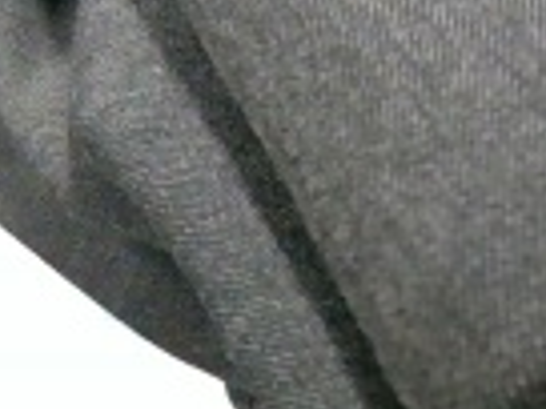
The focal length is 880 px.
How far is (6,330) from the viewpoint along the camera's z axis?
0.997 ft

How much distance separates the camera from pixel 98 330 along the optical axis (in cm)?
29.7

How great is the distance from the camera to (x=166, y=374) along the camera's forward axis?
277 millimetres

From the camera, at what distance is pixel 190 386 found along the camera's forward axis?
272 mm
